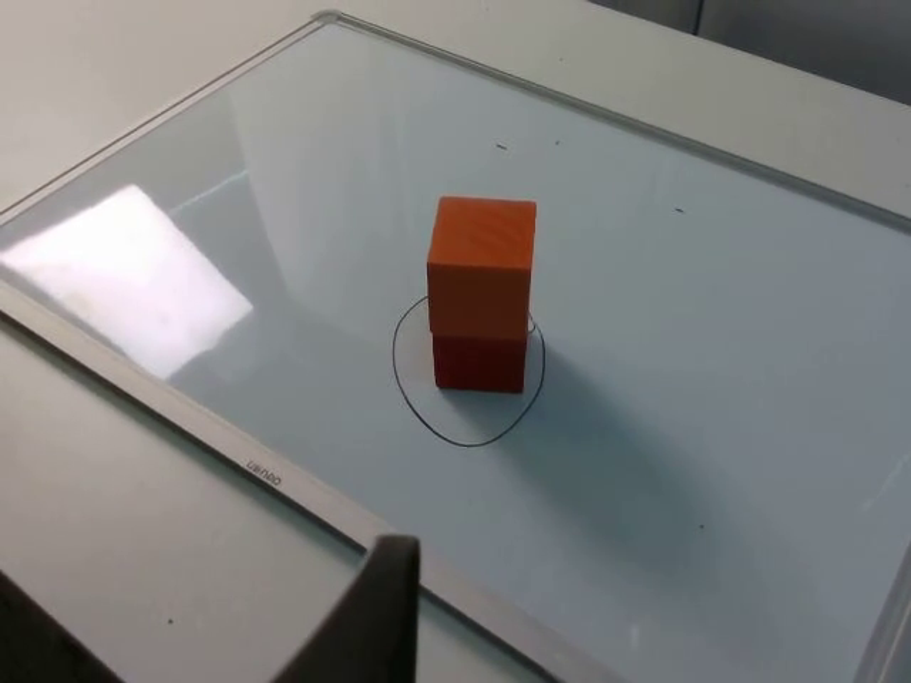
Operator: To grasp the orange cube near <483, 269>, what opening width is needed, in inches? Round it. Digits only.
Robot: 2
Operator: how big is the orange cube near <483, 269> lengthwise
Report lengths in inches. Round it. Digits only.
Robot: 3
